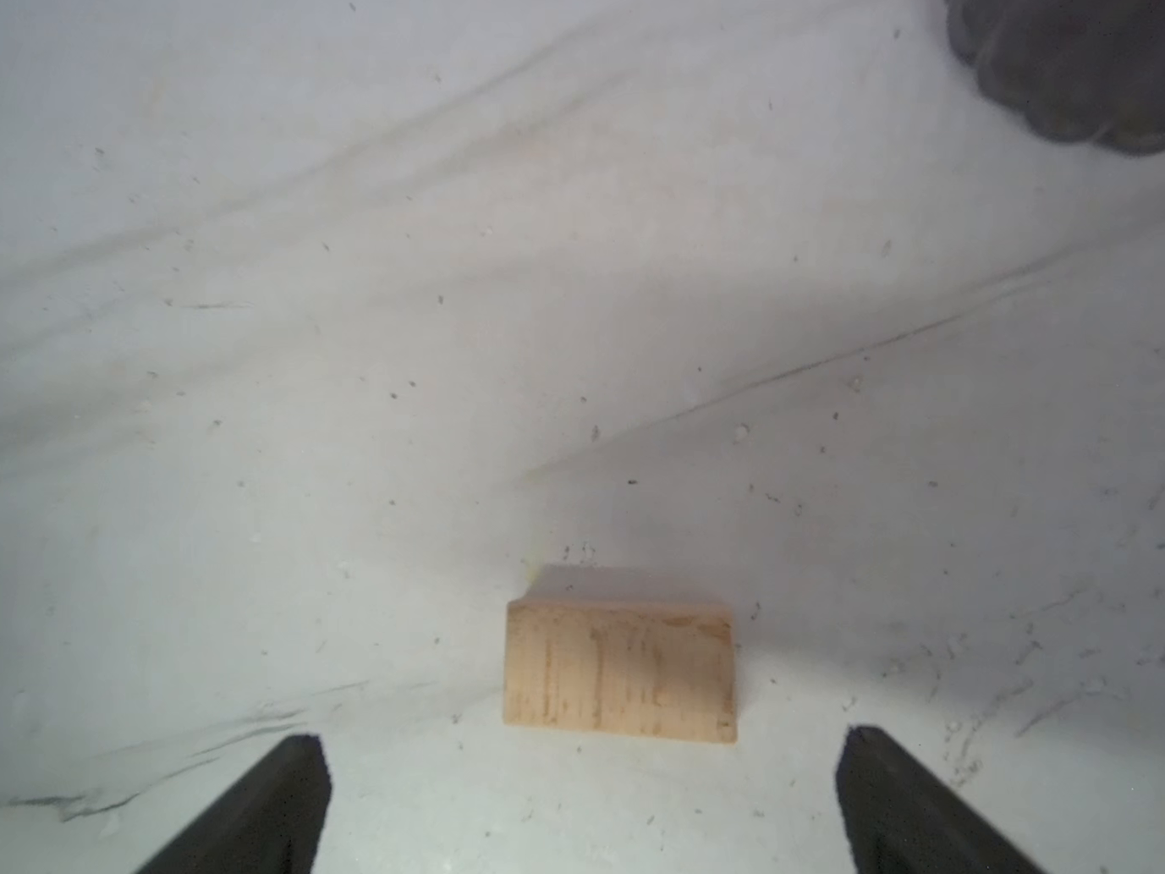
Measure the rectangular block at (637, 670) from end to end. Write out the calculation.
Real span ≈ 5.9 cm
Edges: (505, 666), (734, 673)
Span in the image = sqrt((734 - 505)^2 + (673 - 666)^2) = 229 px
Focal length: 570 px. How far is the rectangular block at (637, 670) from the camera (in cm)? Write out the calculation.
Depth = focal length * real span / span in the image = 570 * 5.9 / 229 = 14.7 cm
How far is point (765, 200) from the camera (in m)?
0.171
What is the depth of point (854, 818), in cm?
9.2
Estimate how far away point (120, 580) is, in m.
0.199
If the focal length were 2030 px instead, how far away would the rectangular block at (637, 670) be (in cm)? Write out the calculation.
Depth = focal length * real span / span in the image = 2030 * 5.9 / 229 = 52.3 cm
